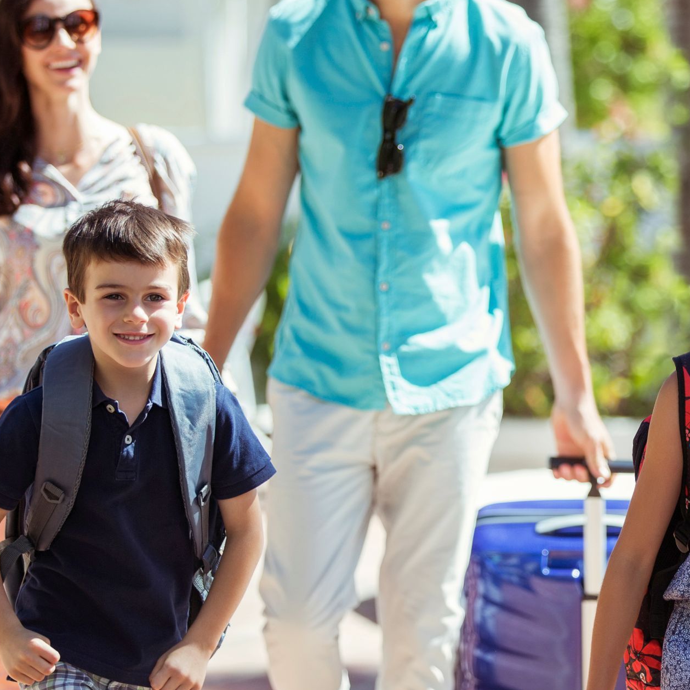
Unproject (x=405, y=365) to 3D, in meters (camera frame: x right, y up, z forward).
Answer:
(0.13, -0.05, 7.12)

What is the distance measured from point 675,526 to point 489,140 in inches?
84.8

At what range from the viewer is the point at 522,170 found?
740 cm

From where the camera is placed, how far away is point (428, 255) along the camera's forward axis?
7.13m

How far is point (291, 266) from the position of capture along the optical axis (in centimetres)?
755

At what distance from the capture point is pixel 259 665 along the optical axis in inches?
466

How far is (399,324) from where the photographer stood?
7140mm

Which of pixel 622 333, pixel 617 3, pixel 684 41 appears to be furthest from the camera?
pixel 617 3

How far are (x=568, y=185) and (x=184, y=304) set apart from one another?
12.5 m

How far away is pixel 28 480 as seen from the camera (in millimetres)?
5352

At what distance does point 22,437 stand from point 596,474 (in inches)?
77.8

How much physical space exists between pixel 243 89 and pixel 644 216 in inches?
501

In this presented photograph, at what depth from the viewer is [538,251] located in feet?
24.6

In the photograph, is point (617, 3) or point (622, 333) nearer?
point (622, 333)

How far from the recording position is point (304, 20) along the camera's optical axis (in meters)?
7.39

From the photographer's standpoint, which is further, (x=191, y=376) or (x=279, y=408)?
(x=279, y=408)

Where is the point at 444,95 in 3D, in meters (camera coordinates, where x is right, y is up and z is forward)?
(0.23, 0.57, 7.20)

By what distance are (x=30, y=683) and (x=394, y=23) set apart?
2586 mm

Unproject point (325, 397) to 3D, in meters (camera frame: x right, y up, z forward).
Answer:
(-0.04, -0.12, 7.18)

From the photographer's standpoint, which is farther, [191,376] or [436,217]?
[436,217]

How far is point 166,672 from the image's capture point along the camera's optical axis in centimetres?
531

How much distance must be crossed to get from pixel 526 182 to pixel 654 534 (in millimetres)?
2217

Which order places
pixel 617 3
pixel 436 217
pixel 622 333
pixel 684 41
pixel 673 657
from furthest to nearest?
pixel 617 3 → pixel 684 41 → pixel 622 333 → pixel 436 217 → pixel 673 657
